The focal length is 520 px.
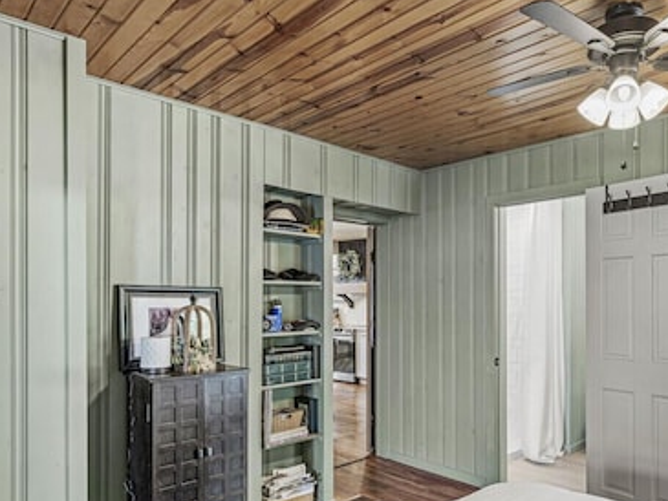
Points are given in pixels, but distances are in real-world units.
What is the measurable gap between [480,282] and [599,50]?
2.38m

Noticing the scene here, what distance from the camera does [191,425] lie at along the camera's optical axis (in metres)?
2.69

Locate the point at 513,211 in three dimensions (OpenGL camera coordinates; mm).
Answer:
(1704, 369, -4771)

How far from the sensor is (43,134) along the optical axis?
98.3 inches

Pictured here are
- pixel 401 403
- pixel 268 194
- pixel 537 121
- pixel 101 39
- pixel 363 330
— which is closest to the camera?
pixel 101 39

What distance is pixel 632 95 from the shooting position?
1.83m

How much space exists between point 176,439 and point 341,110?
6.70ft

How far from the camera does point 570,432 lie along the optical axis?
473 centimetres

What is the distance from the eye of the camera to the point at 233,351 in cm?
338

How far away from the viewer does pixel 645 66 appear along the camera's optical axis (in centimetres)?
210

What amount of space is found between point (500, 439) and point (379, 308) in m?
1.65

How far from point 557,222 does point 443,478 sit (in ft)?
8.64

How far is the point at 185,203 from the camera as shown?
3324 millimetres

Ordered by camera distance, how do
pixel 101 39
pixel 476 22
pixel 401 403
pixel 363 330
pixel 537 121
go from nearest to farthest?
pixel 476 22 < pixel 101 39 < pixel 537 121 < pixel 401 403 < pixel 363 330

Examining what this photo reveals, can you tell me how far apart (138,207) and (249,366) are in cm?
114

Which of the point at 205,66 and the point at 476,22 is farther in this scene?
the point at 205,66

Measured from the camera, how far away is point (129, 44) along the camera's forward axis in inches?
105

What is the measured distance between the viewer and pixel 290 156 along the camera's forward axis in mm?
3812

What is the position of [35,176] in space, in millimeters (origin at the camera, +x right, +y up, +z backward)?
(-1190, 287, -2461)

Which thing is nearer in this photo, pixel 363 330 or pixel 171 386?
pixel 171 386

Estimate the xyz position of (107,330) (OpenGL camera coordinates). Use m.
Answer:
(-1.16, -0.44, -3.00)

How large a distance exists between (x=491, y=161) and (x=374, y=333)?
1.92 meters
